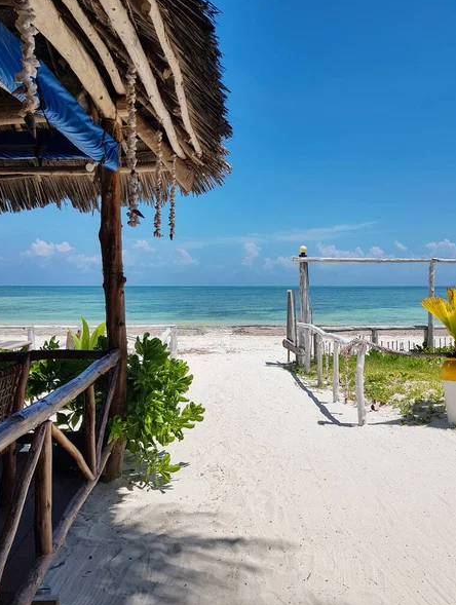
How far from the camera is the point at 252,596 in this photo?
2.28 m

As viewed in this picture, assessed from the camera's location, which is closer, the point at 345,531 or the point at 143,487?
the point at 345,531

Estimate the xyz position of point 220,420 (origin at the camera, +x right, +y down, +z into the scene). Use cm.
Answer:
(-8, 129, 524)

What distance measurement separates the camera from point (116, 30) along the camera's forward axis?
2.15 metres

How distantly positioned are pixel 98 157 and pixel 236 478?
252cm

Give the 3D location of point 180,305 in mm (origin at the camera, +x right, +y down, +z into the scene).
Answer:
(-4491, 292, 45152)

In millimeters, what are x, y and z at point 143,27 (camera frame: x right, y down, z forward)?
(-427, -1387, 2418)

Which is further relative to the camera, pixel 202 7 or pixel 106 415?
pixel 106 415

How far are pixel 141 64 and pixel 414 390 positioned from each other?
17.5 ft

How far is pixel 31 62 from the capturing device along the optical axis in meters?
1.48

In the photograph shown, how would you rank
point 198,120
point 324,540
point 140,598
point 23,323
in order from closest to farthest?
point 140,598 < point 324,540 < point 198,120 < point 23,323

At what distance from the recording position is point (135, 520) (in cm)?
296

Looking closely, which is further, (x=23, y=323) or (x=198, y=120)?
(x=23, y=323)

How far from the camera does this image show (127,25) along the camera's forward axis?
7.14 ft

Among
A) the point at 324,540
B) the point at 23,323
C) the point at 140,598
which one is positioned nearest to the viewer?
the point at 140,598

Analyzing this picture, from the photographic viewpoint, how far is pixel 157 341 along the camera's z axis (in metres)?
3.58

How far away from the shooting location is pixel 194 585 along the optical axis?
235cm

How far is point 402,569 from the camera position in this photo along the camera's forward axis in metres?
2.49

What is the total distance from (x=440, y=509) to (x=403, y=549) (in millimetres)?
600

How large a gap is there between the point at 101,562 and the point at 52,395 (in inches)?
41.0

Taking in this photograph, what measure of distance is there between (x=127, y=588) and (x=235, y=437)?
2.43m

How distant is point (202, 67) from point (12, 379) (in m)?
2.09

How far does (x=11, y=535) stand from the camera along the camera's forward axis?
1640 millimetres
